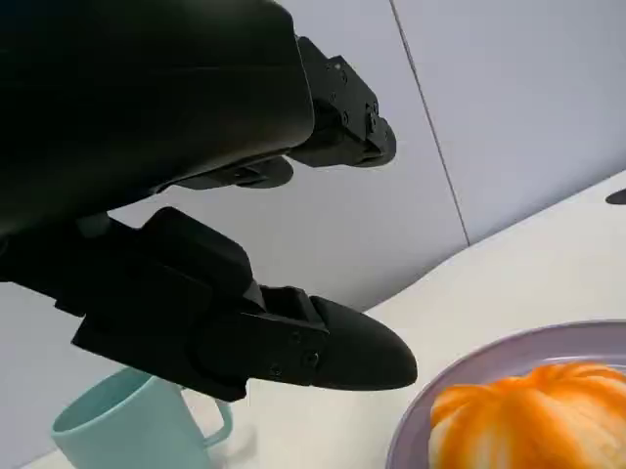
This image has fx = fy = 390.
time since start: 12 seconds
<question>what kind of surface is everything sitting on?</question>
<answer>it's all on a plain white tabletop.</answer>
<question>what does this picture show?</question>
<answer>a black robotic gripper reaches over a white surface with a light teal mug and a purplish plate holding an orange and cream bread-like item.</answer>
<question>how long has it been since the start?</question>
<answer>it's been 12 seconds since the start.</answer>
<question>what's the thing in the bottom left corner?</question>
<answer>a light teal mug</answer>
<question>Does the cup at [138, 425] lie beyond 20 centimetres of the camera? Return a boolean.</question>
<answer>true</answer>
